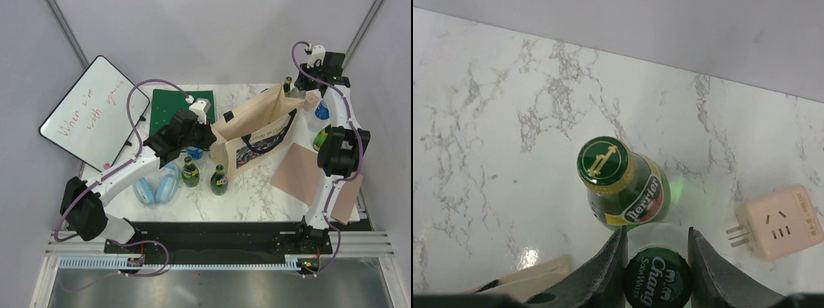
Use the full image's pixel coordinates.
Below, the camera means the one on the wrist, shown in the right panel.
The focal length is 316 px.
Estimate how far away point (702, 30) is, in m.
0.286
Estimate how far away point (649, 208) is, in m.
0.219
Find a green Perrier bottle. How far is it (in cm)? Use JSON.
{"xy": [620, 183], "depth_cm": 15.5}
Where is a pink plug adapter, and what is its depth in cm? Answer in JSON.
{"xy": [783, 226], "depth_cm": 27.4}
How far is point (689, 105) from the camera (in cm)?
35.2
